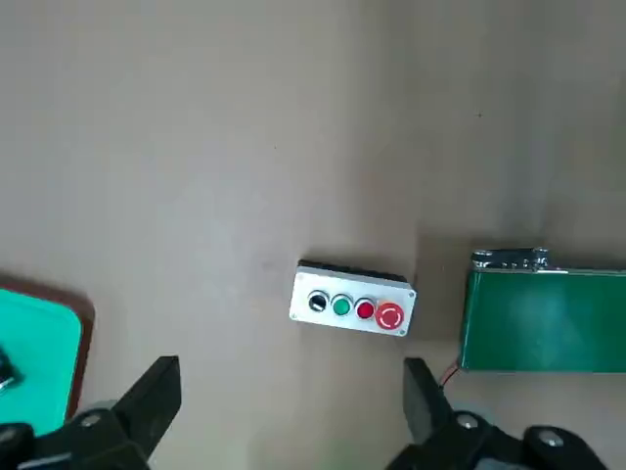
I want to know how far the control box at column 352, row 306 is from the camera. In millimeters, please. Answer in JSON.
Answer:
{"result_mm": 525}
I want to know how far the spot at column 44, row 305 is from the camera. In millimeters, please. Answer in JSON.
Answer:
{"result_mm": 567}
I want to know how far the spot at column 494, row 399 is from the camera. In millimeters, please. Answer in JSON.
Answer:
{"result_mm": 642}
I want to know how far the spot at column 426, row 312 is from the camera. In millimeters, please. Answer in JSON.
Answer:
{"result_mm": 607}
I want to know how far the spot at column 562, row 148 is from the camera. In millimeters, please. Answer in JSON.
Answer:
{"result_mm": 556}
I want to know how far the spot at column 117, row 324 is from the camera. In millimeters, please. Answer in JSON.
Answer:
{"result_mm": 603}
